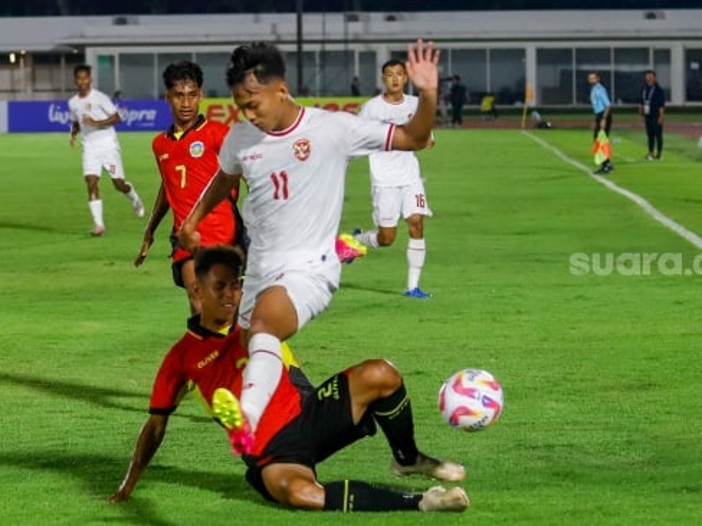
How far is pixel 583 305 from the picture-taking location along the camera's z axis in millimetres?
16275

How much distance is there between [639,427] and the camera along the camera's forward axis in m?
10.1

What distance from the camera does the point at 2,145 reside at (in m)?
58.2

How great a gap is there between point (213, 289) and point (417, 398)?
11.2ft

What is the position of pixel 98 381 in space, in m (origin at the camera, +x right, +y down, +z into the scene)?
(-1.77, 0.83, 12.29)

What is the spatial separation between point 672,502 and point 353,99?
191 feet

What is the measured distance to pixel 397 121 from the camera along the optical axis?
17.3m

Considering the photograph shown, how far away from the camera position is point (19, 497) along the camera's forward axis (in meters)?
8.49

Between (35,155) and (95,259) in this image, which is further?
(35,155)

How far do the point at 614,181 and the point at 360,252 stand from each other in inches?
971

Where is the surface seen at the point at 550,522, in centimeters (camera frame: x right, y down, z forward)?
(88, 115, 776)

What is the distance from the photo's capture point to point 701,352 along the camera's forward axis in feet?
43.1

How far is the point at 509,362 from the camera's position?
41.8 ft

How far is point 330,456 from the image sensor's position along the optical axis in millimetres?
8742

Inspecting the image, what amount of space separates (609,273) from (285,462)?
37.9 feet

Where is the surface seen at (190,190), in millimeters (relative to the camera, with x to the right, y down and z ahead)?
(-1135, -514, 12387)

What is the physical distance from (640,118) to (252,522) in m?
70.1

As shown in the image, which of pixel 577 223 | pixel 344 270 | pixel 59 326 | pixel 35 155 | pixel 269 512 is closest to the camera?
pixel 269 512

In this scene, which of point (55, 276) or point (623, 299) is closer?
point (623, 299)

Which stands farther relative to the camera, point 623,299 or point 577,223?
point 577,223

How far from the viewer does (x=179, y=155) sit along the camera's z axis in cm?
1247

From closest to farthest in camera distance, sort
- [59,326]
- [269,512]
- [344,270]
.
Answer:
[269,512] < [59,326] < [344,270]

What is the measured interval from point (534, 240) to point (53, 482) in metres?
14.9
